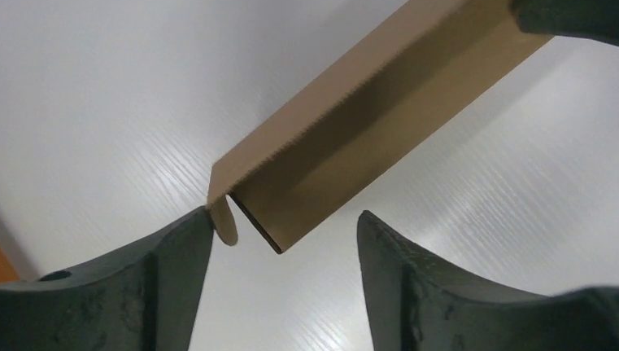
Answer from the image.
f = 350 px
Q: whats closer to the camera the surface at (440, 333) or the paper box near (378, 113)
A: The surface at (440, 333)
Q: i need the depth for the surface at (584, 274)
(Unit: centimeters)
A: 25.6 cm
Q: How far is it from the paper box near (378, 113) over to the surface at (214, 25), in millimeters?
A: 175 mm
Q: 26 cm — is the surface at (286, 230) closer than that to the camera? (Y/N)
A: Y
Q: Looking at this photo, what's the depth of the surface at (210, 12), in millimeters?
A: 268 mm
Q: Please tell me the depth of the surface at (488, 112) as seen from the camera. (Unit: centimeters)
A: 25.2 cm
